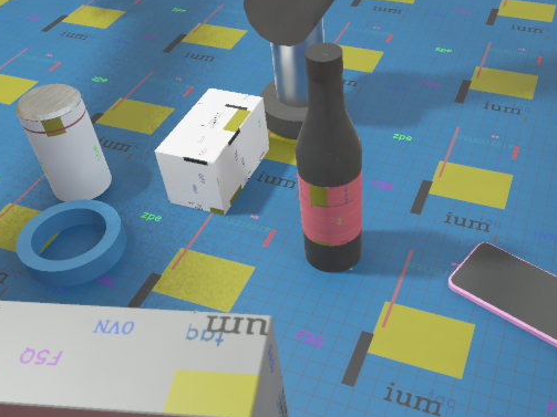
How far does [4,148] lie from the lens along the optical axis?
2.754 feet

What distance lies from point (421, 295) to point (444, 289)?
25 millimetres

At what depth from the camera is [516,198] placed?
0.685m

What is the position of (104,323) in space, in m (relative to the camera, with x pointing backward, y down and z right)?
(-0.345, 0.062, -0.092)

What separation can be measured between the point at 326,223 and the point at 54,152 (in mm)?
308

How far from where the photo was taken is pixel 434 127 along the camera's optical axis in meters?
0.793

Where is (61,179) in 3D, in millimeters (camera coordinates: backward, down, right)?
(-719, -31, -237)

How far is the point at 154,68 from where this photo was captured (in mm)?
957

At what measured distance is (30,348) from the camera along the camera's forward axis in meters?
0.338

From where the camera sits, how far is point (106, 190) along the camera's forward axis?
0.760 m

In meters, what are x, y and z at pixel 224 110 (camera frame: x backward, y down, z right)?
(-0.727, -0.112, -0.060)

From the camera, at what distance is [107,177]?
0.754 meters

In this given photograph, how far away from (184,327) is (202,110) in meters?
0.432

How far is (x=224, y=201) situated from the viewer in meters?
0.702

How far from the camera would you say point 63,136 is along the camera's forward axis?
683mm
